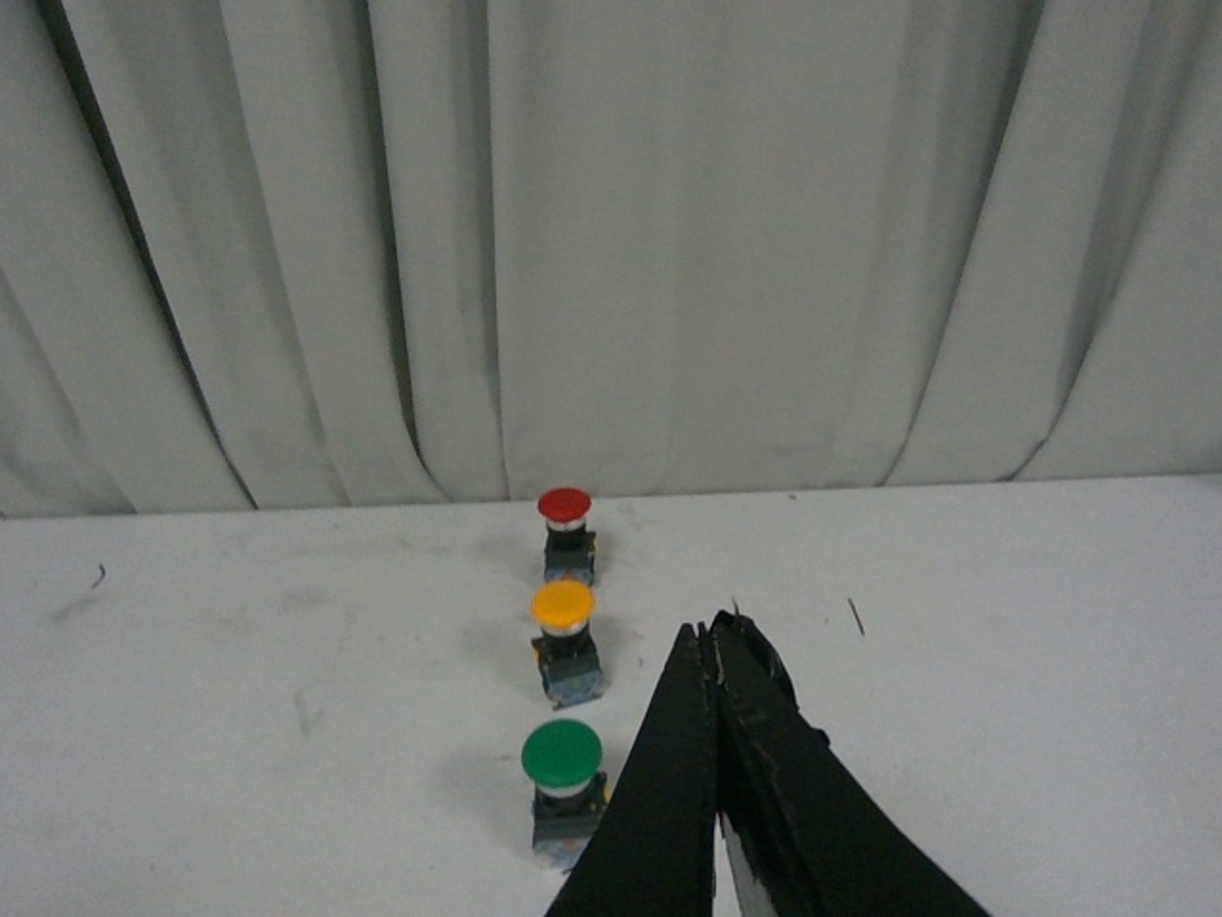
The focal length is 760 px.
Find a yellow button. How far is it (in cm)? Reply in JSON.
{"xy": [562, 606], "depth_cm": 44.3}
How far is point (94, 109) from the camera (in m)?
0.493
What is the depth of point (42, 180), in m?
0.497
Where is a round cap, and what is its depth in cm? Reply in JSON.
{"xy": [562, 753], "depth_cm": 35.5}
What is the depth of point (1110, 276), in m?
0.551
